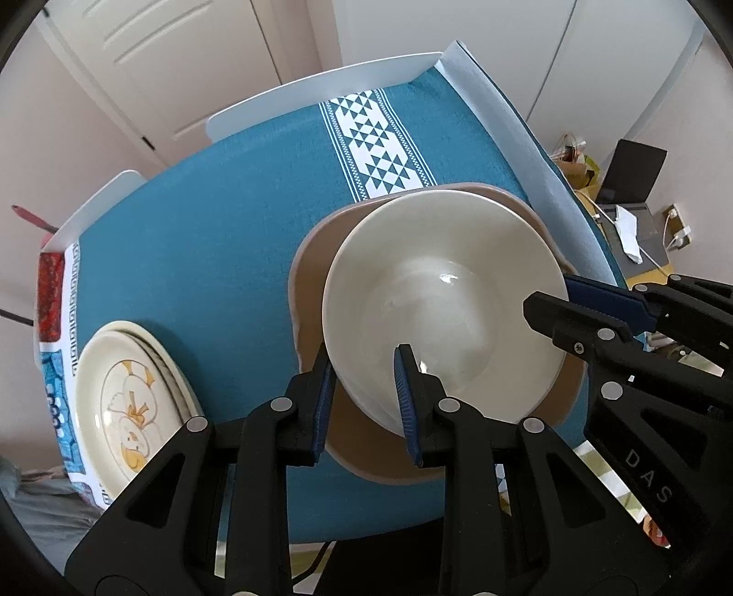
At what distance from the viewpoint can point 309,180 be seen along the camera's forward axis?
211 millimetres

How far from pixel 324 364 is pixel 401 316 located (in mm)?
50

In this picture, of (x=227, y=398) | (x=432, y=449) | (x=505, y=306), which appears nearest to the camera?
(x=432, y=449)

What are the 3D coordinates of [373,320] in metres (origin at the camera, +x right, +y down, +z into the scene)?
(0.003, 0.010, 0.133)

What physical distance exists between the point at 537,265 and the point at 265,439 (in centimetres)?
12.4

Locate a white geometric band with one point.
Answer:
(374,144)

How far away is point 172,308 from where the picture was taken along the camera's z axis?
0.19 metres

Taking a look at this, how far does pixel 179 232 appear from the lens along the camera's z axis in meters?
0.21

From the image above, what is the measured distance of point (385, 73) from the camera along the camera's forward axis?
20.7 cm

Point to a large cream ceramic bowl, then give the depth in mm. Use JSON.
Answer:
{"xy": [440, 294], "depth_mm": 135}

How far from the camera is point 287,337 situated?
18.0 cm

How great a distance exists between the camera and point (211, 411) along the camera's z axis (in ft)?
0.56

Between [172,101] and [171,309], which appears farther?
[172,101]

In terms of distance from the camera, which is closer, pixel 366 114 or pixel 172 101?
pixel 366 114

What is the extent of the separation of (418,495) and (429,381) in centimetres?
12.3

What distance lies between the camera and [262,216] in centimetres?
20.7

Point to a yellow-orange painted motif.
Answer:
(133, 408)

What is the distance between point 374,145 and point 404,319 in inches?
6.36

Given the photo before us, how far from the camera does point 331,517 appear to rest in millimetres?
147

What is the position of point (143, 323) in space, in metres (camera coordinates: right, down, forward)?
(-0.199, 0.022, 0.192)
